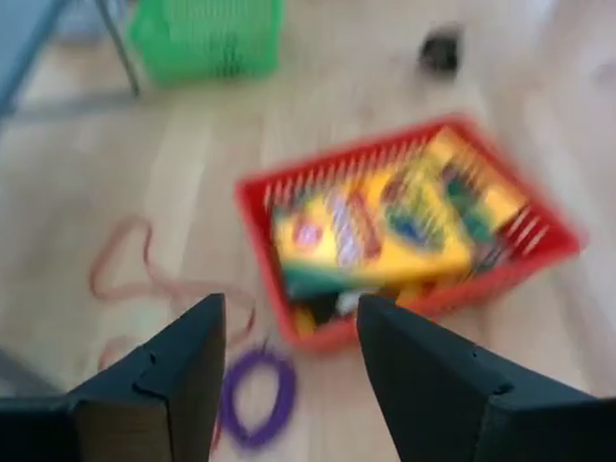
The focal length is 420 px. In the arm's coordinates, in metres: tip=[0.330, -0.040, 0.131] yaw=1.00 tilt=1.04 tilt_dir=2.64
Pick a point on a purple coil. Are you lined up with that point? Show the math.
Purple coil: pixel (253, 438)
Where the gripper would land if it went straight down: (305, 438)
Offset right in the image ≈ -0.027 m
Offset up in the image ≈ 0.002 m
Image right, in the arm's axes = (cos(yaw), sin(yaw)) = (cos(1.00), sin(1.00)) = (0.540, 0.841)
Image up, in the arm's axes = (-sin(yaw), cos(yaw)) = (-0.841, 0.540)
Move = offset right × image right + offset up × image up = -0.027 × (0.540, 0.841) + 0.002 × (-0.841, 0.540) = (-0.016, -0.022) m
Goal = tip + move = (0.330, -0.040) + (-0.016, -0.022) = (0.314, -0.062) m
Distance to move = √((-0.016)² + (-0.022)²) = 0.027 m
Lined up (within 0.02 m)? 0.027 ≥ 0.02, so no
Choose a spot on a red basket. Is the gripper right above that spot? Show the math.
Red basket: pixel (540, 239)
Where the gripper would land if it went straight down: (305, 438)
Offset right in the image ≈ 0.131 m
Offset up in the image ≈ 0.081 m
Image right, in the arm's axes = (cos(yaw), sin(yaw)) = (cos(1.00), sin(1.00)) = (0.540, 0.841)
Image up, in the arm's axes = (-sin(yaw), cos(yaw)) = (-0.841, 0.540)
Move = offset right × image right + offset up × image up = 0.131 × (0.540, 0.841) + 0.081 × (-0.841, 0.540) = (0.003, 0.154) m
Goal = tip + move = (0.330, -0.040) + (0.003, 0.154) = (0.333, 0.114) m
Distance to move = √(0.003² + 0.154²) = 0.154 m
Lined up (within 0.02 m)? 0.154 ≥ 0.02, so no
